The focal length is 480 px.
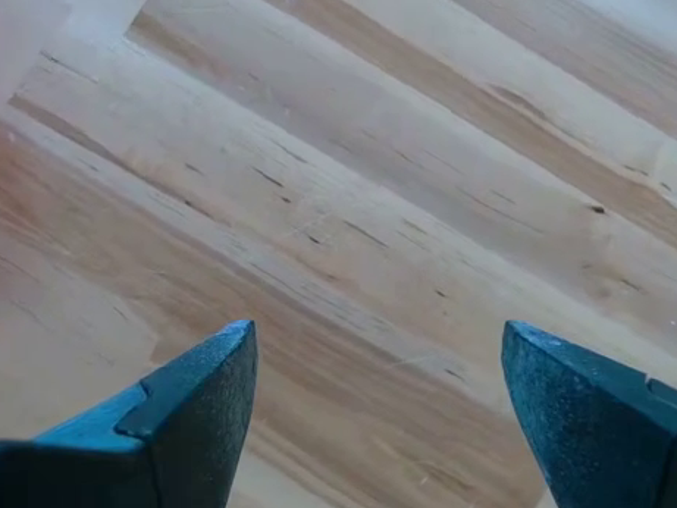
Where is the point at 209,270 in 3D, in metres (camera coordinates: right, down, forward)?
(-0.051, 0.007, 0.190)

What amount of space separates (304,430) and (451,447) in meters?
0.061

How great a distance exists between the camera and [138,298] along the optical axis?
0.611ft

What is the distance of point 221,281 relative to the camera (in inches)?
7.48

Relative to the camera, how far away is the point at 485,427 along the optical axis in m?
0.198

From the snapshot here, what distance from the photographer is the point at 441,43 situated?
0.206 metres

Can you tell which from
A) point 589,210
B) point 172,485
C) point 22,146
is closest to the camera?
point 172,485

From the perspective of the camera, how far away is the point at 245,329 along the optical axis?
0.336 ft

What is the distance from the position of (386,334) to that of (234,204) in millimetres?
81

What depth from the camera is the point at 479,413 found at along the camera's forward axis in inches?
7.79

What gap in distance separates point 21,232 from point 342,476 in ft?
0.518

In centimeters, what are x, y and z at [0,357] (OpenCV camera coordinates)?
(-12.8, 3.9, 18.0)

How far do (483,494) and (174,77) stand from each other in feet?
0.700

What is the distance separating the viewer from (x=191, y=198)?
0.627ft

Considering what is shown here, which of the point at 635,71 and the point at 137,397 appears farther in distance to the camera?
the point at 635,71

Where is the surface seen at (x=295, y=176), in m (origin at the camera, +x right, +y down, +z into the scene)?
(-0.017, -0.032, 0.196)

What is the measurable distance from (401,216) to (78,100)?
0.451ft

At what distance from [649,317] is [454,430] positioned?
4.00 inches

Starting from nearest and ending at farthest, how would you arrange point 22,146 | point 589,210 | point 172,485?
1. point 172,485
2. point 22,146
3. point 589,210

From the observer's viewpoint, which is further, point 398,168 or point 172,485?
point 398,168

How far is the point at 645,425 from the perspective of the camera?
0.063 metres

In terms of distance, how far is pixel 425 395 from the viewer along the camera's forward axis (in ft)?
0.643

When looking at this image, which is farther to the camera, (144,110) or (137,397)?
(144,110)
